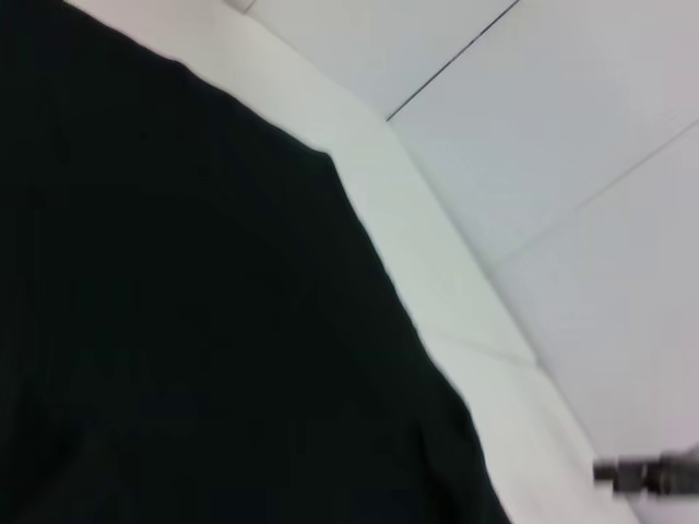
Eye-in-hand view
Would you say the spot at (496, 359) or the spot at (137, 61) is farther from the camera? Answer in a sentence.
Between the spot at (496, 359) and the spot at (137, 61), the one lying at greater depth is the spot at (496, 359).
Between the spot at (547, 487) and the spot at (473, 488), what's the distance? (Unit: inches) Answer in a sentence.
The estimated distance from the spot at (473, 488) to the spot at (547, 487) is 8 inches.
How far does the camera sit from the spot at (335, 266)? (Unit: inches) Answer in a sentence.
Measured from the camera, the spot at (335, 266) is 26 inches away.
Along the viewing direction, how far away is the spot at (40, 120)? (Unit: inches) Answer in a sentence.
The distance between the lens and the spot at (40, 120) is 17 inches.
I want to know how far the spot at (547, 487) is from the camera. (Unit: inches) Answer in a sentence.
The range from the camera to the spot at (547, 487) is 28 inches.
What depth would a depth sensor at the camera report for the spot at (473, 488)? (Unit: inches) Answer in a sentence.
Along the camera's viewing axis, the spot at (473, 488) is 22 inches out.
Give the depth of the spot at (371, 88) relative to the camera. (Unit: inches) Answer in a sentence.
Along the camera's viewing axis, the spot at (371, 88) is 48 inches out.
